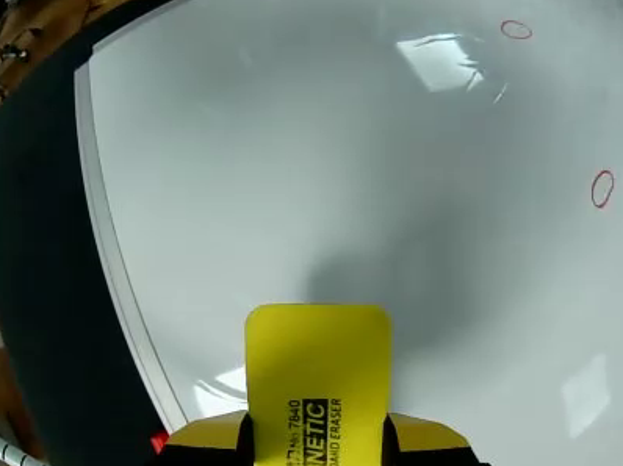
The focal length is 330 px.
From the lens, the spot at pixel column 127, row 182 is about 19.9 centimetres away.
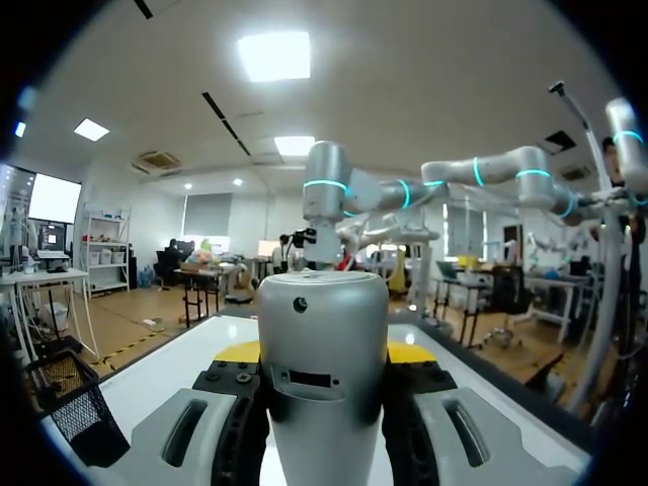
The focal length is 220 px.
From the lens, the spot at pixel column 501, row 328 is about 217.8 centimetres away.
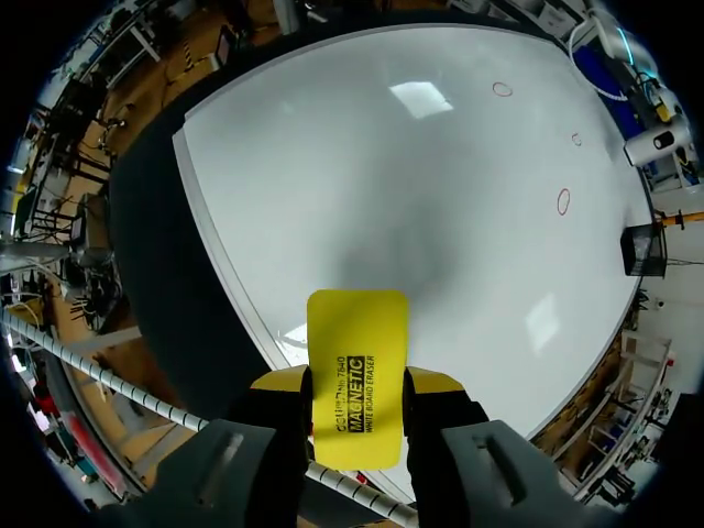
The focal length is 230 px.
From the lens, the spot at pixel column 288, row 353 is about 17.8 centimetres away.
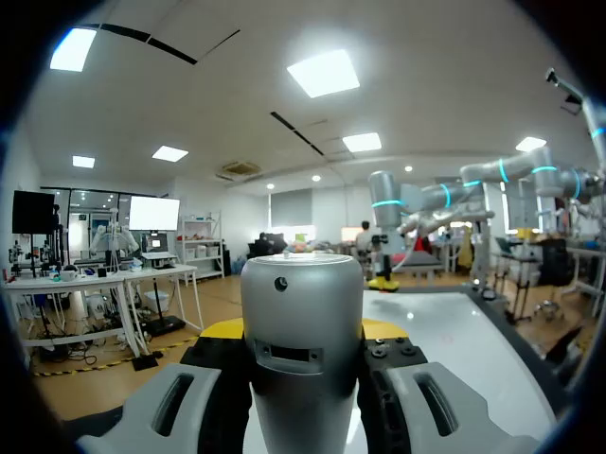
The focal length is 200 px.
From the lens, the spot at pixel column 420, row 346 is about 34.6 centimetres away.
